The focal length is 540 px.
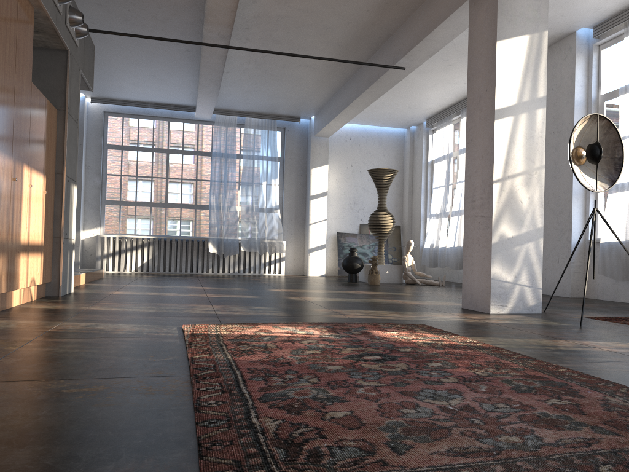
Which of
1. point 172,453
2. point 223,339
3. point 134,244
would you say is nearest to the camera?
point 172,453

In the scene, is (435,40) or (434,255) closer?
(435,40)

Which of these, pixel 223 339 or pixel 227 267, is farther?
pixel 227 267

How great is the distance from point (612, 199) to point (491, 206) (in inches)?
122

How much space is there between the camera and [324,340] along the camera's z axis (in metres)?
3.27

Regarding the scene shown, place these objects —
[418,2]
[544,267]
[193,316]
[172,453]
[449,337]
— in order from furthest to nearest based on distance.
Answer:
[544,267], [418,2], [193,316], [449,337], [172,453]

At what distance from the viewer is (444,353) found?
9.78ft

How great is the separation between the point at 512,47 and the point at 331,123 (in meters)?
6.97

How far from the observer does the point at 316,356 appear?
276 cm

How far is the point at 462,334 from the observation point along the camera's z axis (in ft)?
12.5

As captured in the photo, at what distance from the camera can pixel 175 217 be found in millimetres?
13071

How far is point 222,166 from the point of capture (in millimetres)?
13226

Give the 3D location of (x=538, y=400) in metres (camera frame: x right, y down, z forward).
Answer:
(0.76, 0.58, 2.05)

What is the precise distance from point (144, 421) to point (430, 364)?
1425 mm

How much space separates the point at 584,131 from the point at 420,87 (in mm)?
6247

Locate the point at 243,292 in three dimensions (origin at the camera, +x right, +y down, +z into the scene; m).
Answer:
(-1.25, 0.60, 7.25)

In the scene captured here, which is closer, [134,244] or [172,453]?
[172,453]

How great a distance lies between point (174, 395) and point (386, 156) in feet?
42.8

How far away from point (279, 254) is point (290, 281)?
301 centimetres

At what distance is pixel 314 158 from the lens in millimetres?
13648

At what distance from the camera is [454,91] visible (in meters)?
11.2

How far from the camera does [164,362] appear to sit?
102 inches

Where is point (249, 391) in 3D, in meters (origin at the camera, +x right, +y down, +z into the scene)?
(-0.33, 0.54, 2.06)
